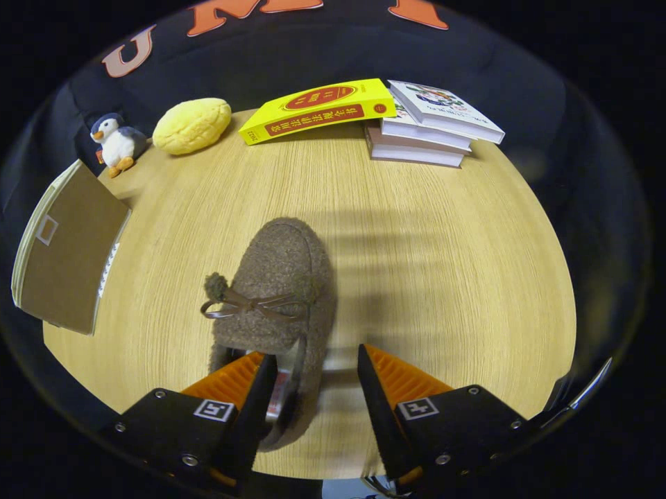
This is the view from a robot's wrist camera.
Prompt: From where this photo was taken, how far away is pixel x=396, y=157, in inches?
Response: 12.6 in, roughly.

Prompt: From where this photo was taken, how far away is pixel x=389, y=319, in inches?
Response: 8.3 in, roughly.

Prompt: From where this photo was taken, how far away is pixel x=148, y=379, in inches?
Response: 6.4 in, roughly.

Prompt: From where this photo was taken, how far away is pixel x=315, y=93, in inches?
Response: 13.7 in, roughly.

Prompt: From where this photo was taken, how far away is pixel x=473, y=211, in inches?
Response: 10.8 in, roughly.

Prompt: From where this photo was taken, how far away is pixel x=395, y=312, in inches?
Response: 8.4 in, roughly.

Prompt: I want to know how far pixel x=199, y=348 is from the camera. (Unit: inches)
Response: About 7.6 in from the camera.

